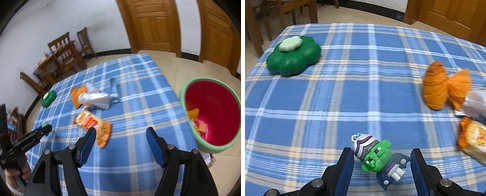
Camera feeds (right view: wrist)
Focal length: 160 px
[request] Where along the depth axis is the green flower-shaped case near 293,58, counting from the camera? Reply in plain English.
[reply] The range from the camera to the green flower-shaped case near 293,58 is 220mm.
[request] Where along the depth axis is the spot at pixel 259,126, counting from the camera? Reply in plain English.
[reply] The range from the camera to the spot at pixel 259,126 is 171mm.
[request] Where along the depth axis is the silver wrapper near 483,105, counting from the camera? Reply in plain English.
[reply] The range from the camera to the silver wrapper near 483,105 is 159mm.
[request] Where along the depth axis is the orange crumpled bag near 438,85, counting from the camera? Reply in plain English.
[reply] The range from the camera to the orange crumpled bag near 438,85 is 185mm.
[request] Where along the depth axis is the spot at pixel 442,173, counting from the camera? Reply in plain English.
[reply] The range from the camera to the spot at pixel 442,173 is 141mm.
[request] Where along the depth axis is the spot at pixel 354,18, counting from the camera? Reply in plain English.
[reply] The range from the camera to the spot at pixel 354,18 is 1767mm.
